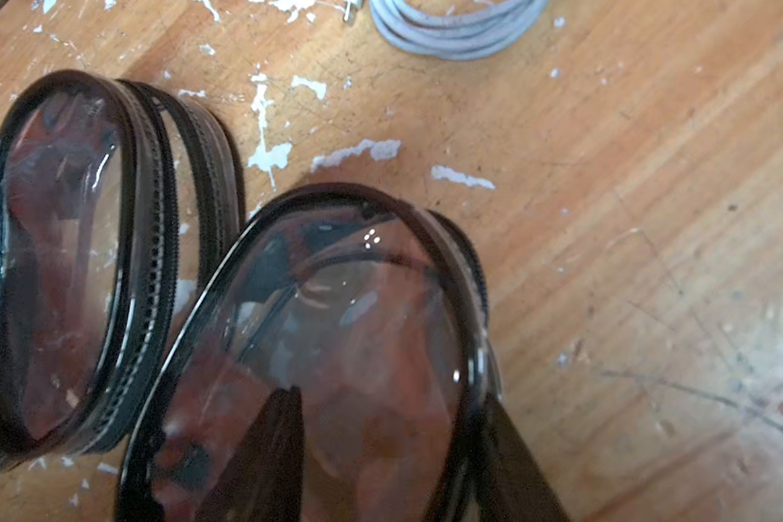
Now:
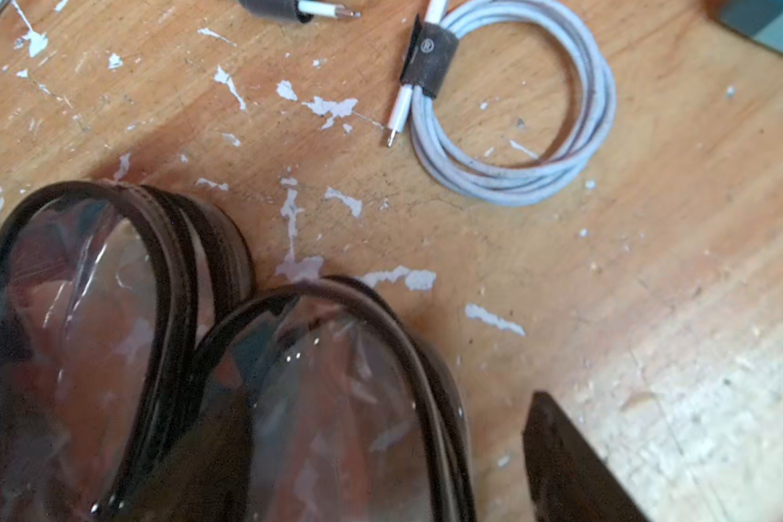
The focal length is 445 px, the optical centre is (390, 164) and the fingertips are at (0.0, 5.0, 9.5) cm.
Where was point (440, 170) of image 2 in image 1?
[397, 33]
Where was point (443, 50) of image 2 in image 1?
out of view
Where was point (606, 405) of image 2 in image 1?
[588, 251]
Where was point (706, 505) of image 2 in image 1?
[715, 348]
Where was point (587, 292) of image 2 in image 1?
[561, 134]
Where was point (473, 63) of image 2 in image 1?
out of view
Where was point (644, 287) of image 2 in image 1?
[626, 118]
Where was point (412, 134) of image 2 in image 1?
[368, 6]
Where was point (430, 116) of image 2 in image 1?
out of view
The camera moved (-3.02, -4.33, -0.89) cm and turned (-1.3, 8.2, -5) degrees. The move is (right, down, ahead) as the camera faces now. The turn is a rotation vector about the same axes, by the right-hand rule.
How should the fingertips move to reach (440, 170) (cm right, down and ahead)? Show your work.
Same point in image 1: (397, 33)
Lens distortion: small
Without the rotation = (397, 33) rotated by (1.3, -8.2, 5) degrees = (345, 19)
Disparity in y = 19 - 170 = -151 px
Pixels from centre = 19 - 164 = -145 px
Depth = (focal length · move down - pixels from centre · move ahead) / disparity = (445 · (-4.33) - (-145) · (-0.89)) / (-151) = (-1926.85 - 129.05) / (-151) = -2055.9 / (-151) = 13.6 cm
Right of the camera = (x - centre x) · depth / focal length = (440 - 390) · 13.6 / 445 = 1.5 cm
Down from the camera = (y - centre y) · depth / focal length = (170 - 164) · 13.6 / 445 = 0.2 cm
From the fingertips = (right, down, depth) - fingertips = (1.5, 0.2, 13.6) - (0.0, 5.0, 9.5) = (1.5, -4.8, 4.1) cm
Would the fingertips close on that exact spot? no
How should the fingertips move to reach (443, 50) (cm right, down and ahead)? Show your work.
Same point in image 1: out of view, so can't triangulate
Depth ≈ 14.7 cm
Right of the camera ≈ 1.8 cm
Down from the camera ≈ -3.5 cm
From the fingertips = (right, down, depth) - fingertips = (1.8, -3.5, 14.7) - (0.0, 5.0, 9.5) = (1.8, -8.5, 5.2) cm
Would the fingertips close on that exact spot? no
